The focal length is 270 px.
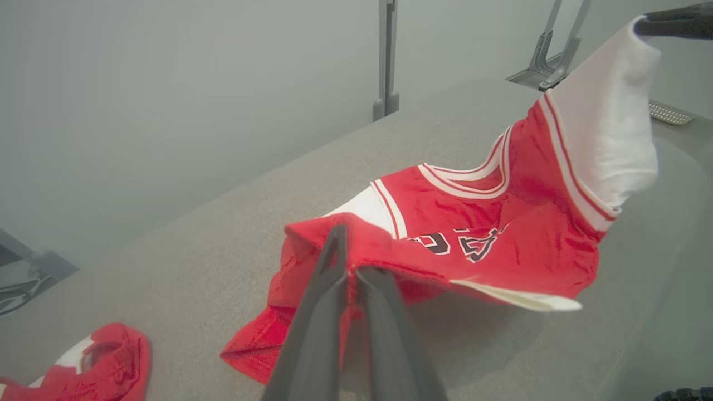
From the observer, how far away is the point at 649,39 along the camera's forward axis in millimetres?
169

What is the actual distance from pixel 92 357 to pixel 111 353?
0.089 feet

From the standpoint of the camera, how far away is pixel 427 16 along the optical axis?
2.701ft

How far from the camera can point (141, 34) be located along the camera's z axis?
0.459 metres

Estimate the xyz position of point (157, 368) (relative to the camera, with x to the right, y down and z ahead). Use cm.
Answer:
(-19.0, 17.0, 25.9)

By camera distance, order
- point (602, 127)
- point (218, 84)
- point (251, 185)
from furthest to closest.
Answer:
point (218, 84)
point (251, 185)
point (602, 127)

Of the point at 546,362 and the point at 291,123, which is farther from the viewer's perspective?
the point at 291,123

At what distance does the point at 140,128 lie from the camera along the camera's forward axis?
534 mm

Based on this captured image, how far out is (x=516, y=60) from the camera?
128.2cm

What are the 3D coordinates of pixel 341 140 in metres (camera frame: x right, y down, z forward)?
(-0.024, -0.102, 0.526)

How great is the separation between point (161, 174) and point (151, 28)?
0.964ft

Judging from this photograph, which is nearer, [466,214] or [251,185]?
[466,214]

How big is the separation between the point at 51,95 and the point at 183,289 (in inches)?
16.43

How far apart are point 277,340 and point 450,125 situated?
0.450m

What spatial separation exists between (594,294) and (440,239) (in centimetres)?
16.8

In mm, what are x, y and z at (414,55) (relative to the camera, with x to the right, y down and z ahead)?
(193, -442, 876)

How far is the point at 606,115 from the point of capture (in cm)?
18.6

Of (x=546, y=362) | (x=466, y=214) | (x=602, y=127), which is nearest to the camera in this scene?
(x=602, y=127)

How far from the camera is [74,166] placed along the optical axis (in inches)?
19.66

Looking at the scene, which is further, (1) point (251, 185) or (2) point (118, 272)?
(1) point (251, 185)

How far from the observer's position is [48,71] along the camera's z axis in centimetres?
40.8

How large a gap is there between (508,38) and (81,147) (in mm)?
1451

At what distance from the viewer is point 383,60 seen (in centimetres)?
81.4
